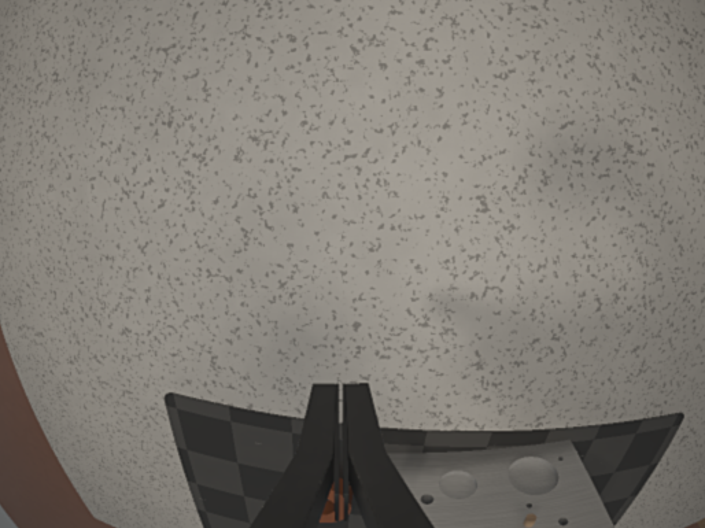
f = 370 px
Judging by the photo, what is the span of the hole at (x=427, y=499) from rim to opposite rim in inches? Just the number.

0.4

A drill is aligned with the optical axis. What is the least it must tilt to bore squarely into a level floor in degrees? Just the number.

17

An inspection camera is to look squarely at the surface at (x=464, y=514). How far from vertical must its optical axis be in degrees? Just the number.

90

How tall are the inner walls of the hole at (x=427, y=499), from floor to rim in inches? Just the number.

0.5

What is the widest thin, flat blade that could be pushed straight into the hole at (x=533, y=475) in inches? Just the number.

1.7

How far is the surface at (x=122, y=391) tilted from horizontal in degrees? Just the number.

0

